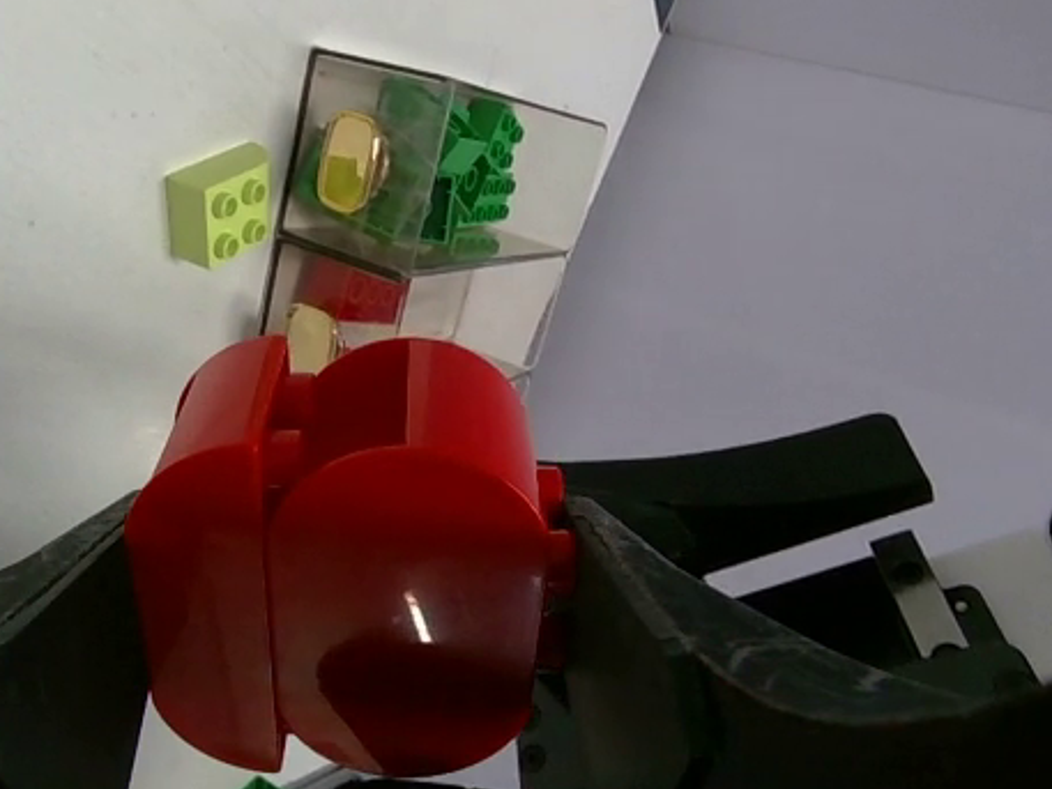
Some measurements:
### Is it false that the small green lego seen at <212, 196> sits left of the photo's centre?
no

### If this photo were flipped upside down, would the small green lego seen at <212, 196> appear below the red lego seen at <351, 555>?
yes

### If you stood in front of the camera facing into its lens, which hand would be on the side of the red lego seen at <351, 555>: left or right?
right

### Of the two sideways gaps around the small green lego seen at <212, 196>, is the gap to the left border the larger one?
no

